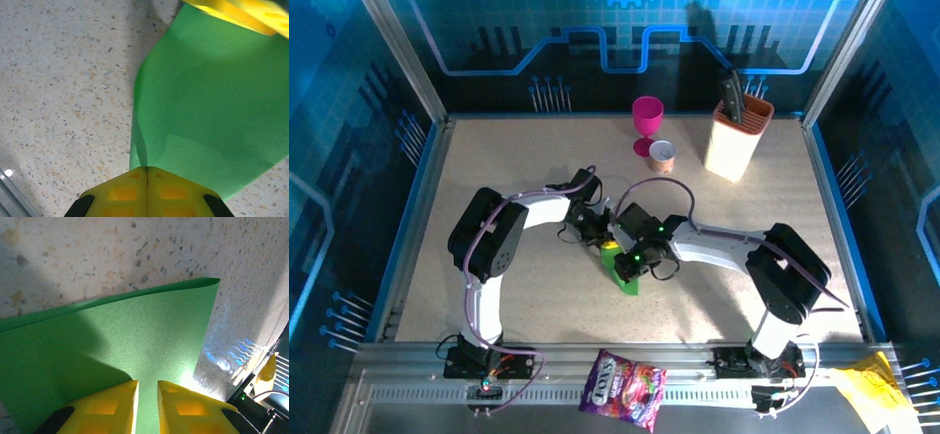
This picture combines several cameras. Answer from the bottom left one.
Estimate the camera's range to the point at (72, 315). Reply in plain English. Approximately 5.1 cm.
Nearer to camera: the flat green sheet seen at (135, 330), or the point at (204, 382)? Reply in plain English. Looks like the flat green sheet seen at (135, 330).
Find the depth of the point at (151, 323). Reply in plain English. That's 7.8 cm.
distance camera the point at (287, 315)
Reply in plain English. Roughly 41.8 cm.
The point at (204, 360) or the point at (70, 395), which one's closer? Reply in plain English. The point at (70, 395) is nearer.
